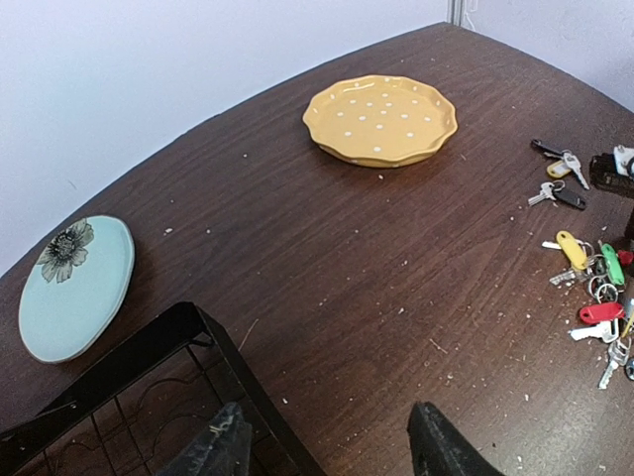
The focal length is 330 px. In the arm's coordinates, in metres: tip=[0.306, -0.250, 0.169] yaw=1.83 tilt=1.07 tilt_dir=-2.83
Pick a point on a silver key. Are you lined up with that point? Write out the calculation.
Silver key: pixel (547, 187)
Going straight down, the gripper lands at: (353, 442)
Error right in the picture ≈ 0.239 m
Error up in the picture ≈ 0.238 m
Picture right, in the arm's axes = (cos(yaw), sin(yaw)) = (cos(1.83), sin(1.83)) = (-0.256, 0.967)
Picture up, in the arm's axes = (-sin(yaw), cos(yaw)) = (-0.967, -0.256)
Move = error right * picture right + error up * picture up = 0.239 * (-0.256, 0.967) + 0.238 * (-0.967, -0.256) = (-0.291, 0.170) m
Goal = tip + move = (0.306, -0.250) + (-0.291, 0.170) = (0.015, -0.080) m
Distance to move = sqrt((-0.291)^2 + 0.170^2) = 0.337 m
Lined up (within 0.02 m)? 0.337 >= 0.02, so no
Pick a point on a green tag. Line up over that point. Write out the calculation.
Green tag: pixel (615, 273)
Going straight down, the gripper lands at: (353, 442)
Error right in the picture ≈ 0.275 m
Error up in the picture ≈ 0.114 m
Picture right, in the arm's axes = (cos(yaw), sin(yaw)) = (cos(1.83), sin(1.83)) = (-0.256, 0.967)
Picture up, in the arm's axes = (-sin(yaw), cos(yaw)) = (-0.967, -0.256)
Move = error right * picture right + error up * picture up = 0.275 * (-0.256, 0.967) + 0.114 * (-0.967, -0.256) = (-0.181, 0.237) m
Goal = tip + move = (0.306, -0.250) + (-0.181, 0.237) = (0.125, -0.013) m
Distance to move = sqrt((-0.181)^2 + 0.237^2) = 0.298 m
Lined up before the move (within 0.02 m)? 0.298 >= 0.02, so no
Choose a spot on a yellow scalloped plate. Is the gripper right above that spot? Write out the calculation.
Yellow scalloped plate: pixel (372, 121)
Going straight down, the gripper lands at: (353, 442)
Error right in the picture ≈ 0.041 m
Error up in the picture ≈ 0.361 m
Picture right, in the arm's axes = (cos(yaw), sin(yaw)) = (cos(1.83), sin(1.83)) = (-0.256, 0.967)
Picture up, in the arm's axes = (-sin(yaw), cos(yaw)) = (-0.967, -0.256)
Move = error right * picture right + error up * picture up = 0.041 * (-0.256, 0.967) + 0.361 * (-0.967, -0.256) = (-0.360, -0.053) m
Goal = tip + move = (0.306, -0.250) + (-0.360, -0.053) = (-0.054, -0.303) m
Distance to move = sqrt((-0.360)^2 + (-0.053)^2) = 0.364 m
Lined up (within 0.02 m)? 0.364 >= 0.02, so no
